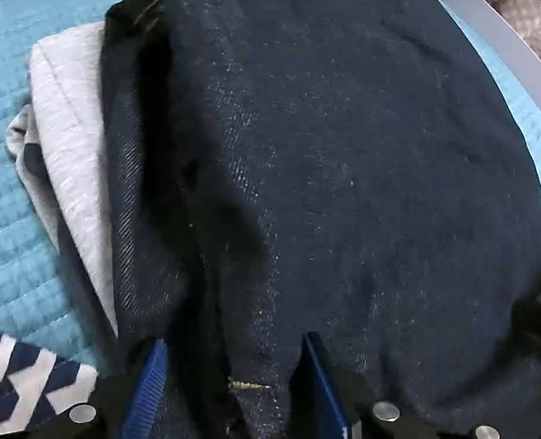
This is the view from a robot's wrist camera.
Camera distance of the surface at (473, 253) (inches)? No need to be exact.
Approximately 7 in

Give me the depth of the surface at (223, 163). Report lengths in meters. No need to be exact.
Approximately 0.10 m

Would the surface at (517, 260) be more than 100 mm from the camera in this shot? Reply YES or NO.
YES

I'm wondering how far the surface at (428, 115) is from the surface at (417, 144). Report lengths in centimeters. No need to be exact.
Approximately 3 cm

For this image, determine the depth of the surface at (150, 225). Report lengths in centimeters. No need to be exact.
Approximately 11 cm

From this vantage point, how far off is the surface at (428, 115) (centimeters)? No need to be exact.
Approximately 19 cm

